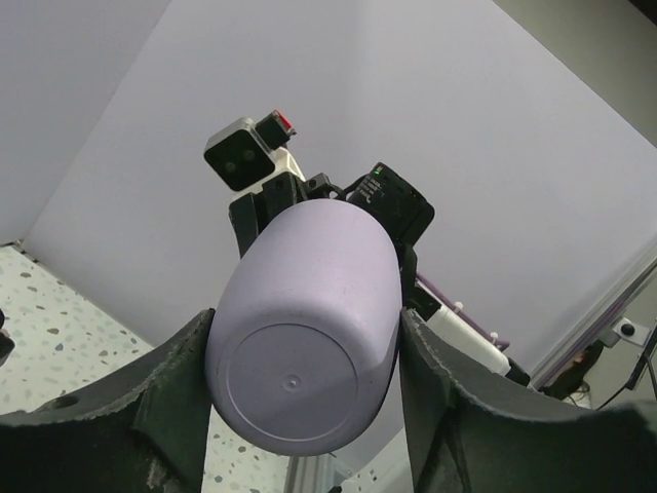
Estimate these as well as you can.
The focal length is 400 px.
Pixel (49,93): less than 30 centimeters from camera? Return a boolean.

false

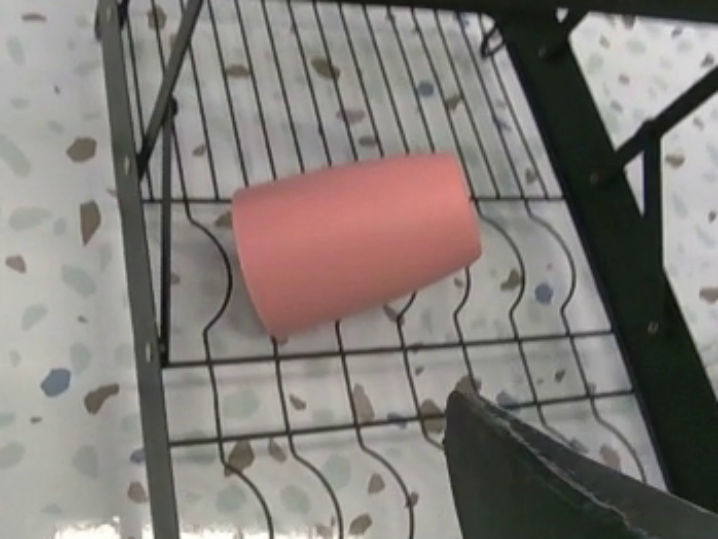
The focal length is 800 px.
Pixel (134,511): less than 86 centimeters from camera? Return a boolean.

true

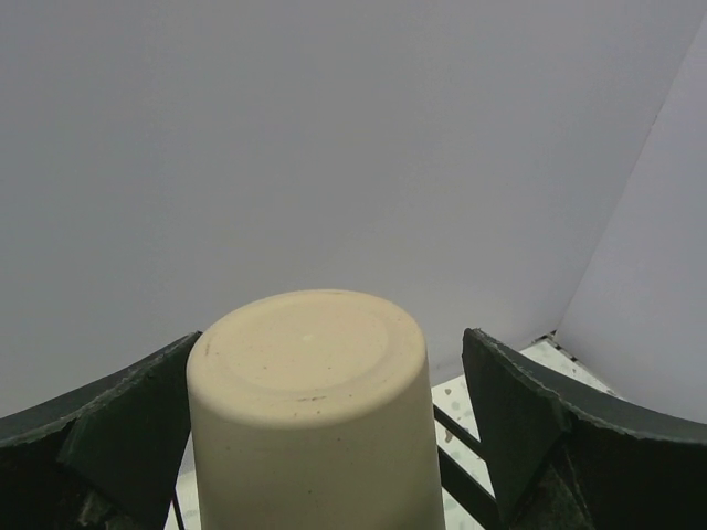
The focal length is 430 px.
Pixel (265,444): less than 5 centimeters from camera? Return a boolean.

false

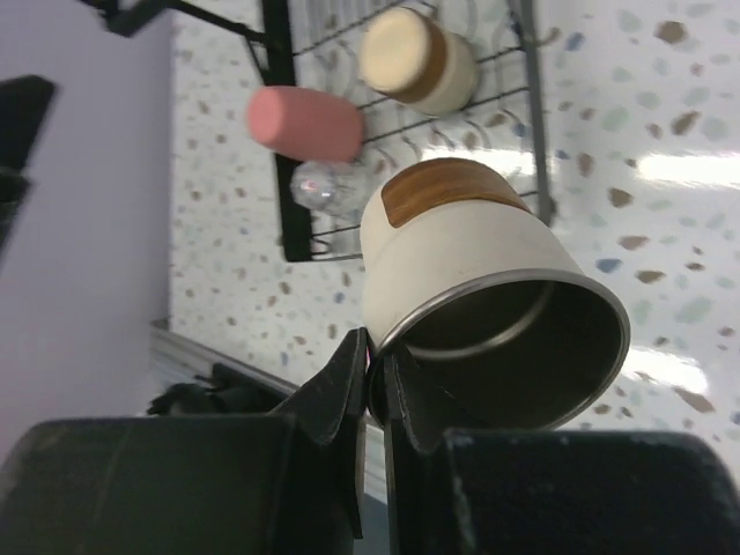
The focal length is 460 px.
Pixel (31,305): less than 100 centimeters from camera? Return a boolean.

true

